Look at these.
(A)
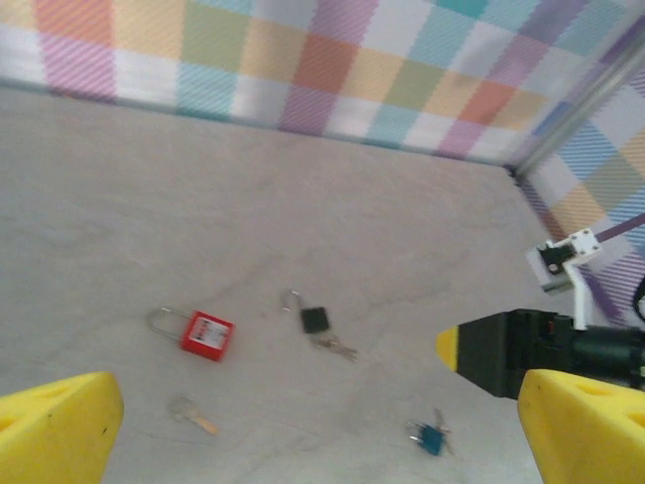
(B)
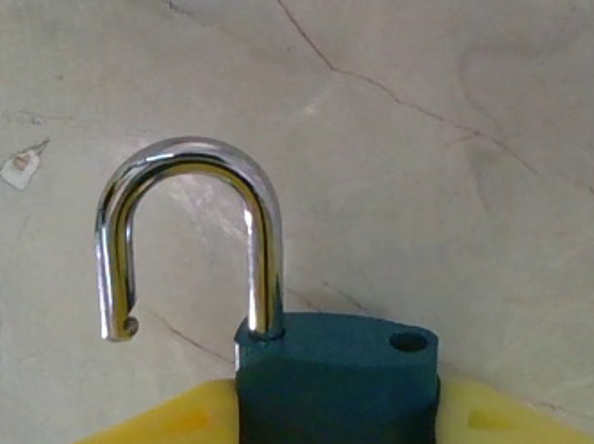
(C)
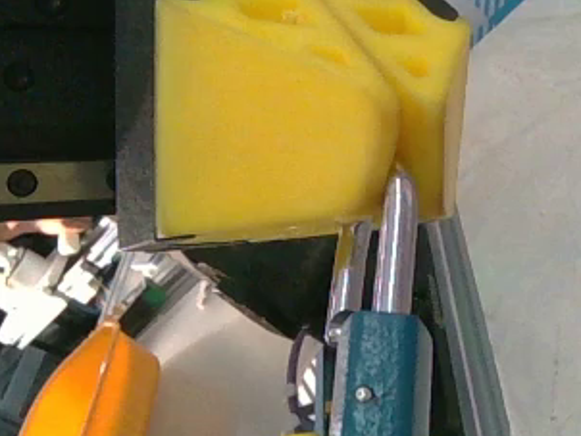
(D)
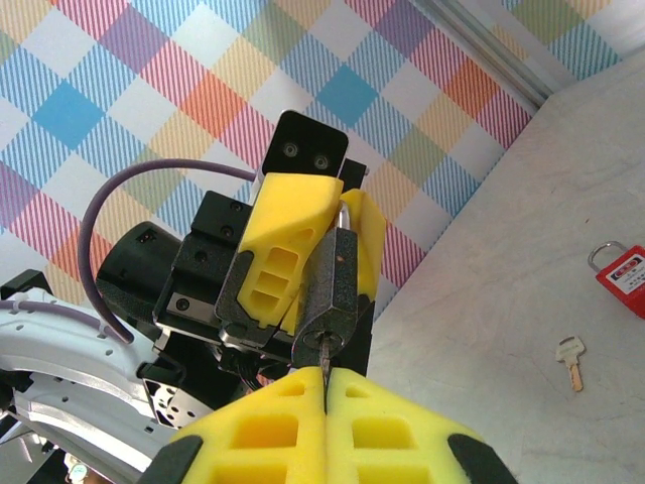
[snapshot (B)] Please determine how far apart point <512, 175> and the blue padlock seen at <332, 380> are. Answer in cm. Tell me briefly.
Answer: Around 3.5 centimeters, point to point.
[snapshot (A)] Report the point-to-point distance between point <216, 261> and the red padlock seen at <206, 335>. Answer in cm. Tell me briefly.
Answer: approx 10.9 centimeters
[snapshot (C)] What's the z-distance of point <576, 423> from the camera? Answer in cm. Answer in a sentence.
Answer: The camera is 33.2 centimeters from point <576, 423>.
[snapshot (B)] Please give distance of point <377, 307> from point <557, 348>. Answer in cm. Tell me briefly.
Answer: roughly 2.5 centimeters
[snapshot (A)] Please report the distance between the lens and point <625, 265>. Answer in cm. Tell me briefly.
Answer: Maybe 74.2 centimeters.
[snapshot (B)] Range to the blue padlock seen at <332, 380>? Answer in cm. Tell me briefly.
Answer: Approximately 8.3 centimeters.
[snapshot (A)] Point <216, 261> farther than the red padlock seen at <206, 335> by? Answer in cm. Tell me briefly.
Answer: Around 8.1 centimeters, I think.
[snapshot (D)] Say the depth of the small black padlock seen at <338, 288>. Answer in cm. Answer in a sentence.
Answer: It's roughly 10.2 centimeters from the lens.
